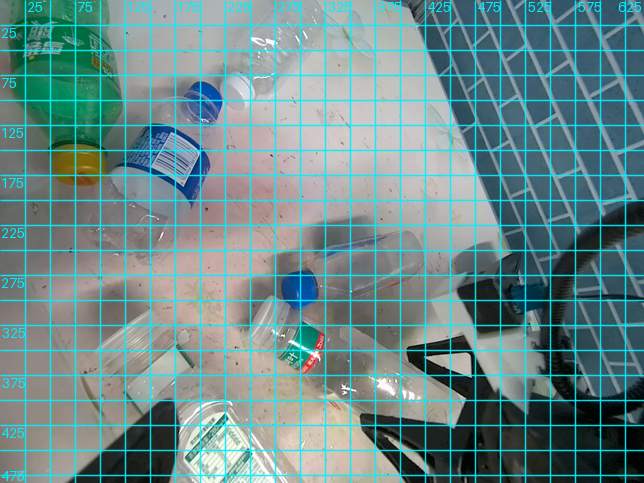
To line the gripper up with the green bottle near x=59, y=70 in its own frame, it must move 0.084 metres up.
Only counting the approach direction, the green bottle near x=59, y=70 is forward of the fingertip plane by 0.167 metres.
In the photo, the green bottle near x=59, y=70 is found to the left of the gripper.
